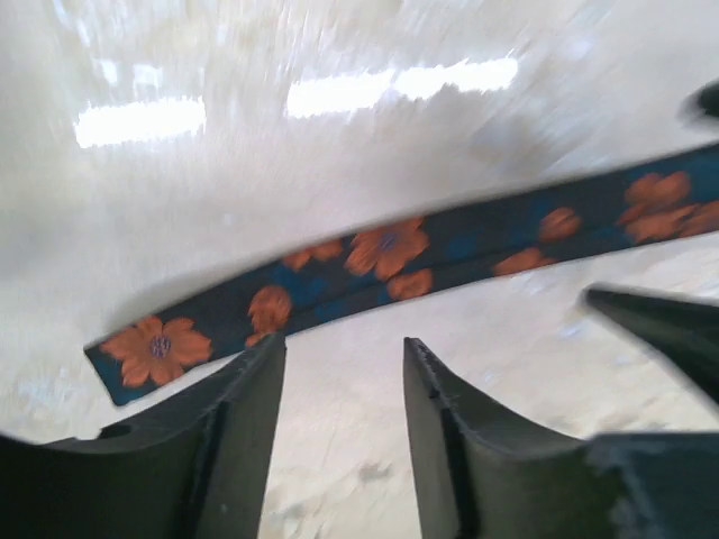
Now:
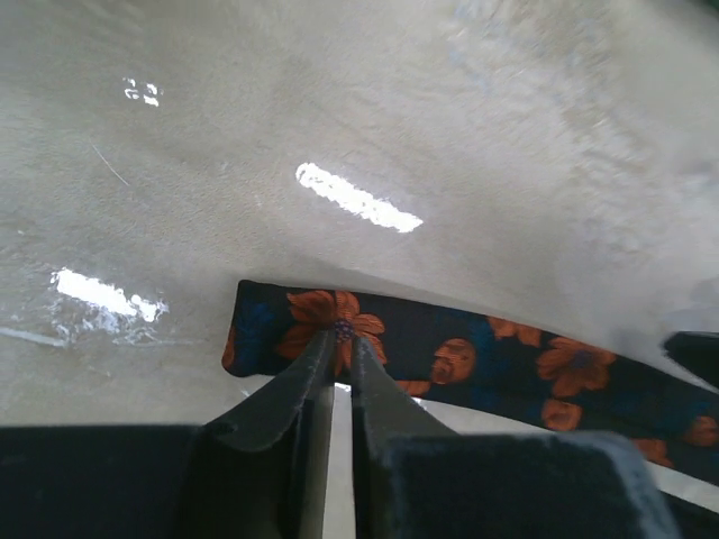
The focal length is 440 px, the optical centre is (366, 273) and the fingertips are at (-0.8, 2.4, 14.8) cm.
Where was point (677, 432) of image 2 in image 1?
[535, 238]
